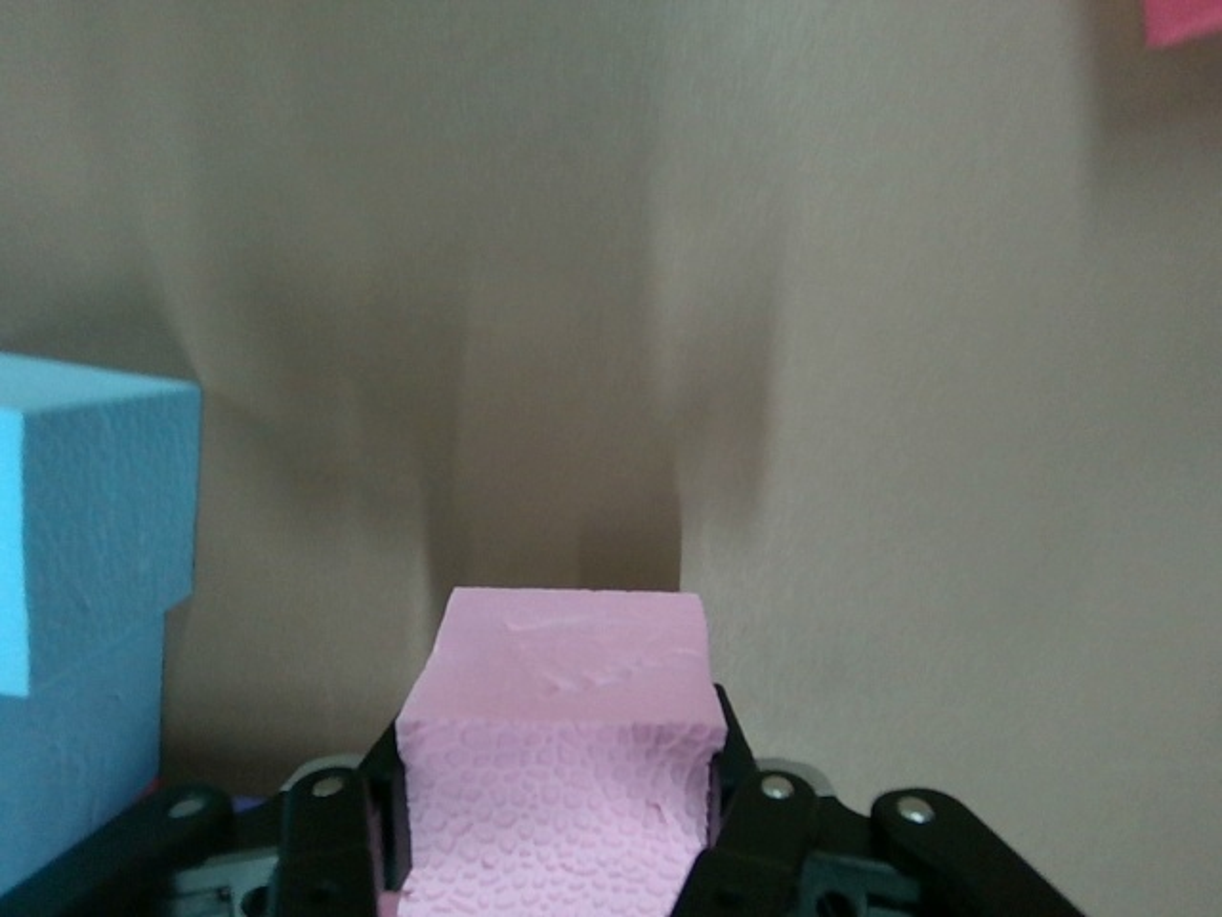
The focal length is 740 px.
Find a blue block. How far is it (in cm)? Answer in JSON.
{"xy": [100, 447], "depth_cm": 15.8}
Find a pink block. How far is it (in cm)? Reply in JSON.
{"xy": [562, 726], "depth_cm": 12.0}
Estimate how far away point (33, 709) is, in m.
0.161
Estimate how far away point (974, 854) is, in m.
0.097
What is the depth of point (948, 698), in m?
0.207
